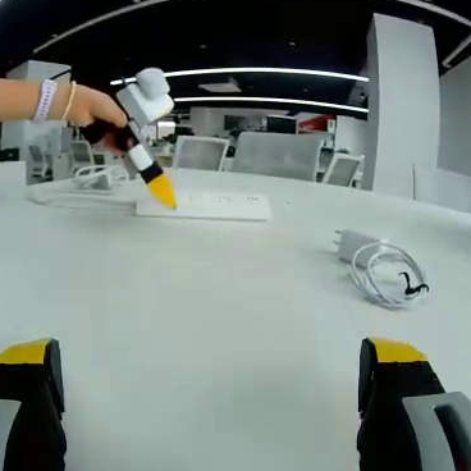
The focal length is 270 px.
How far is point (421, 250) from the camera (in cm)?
31.3
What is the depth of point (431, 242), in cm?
35.2
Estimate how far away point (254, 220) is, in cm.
40.2
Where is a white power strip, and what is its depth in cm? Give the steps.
Position in the image: (196, 205)
Edge pixels: (137, 203), (269, 208)
Apparent size = sqrt((269 - 137)^2 + (208 - 203)^2) = 132 px
True size ≈ 19.9 cm
Distance = focal length * true size / apparent size = 270 * 19.9 / 132 = 40.7 cm
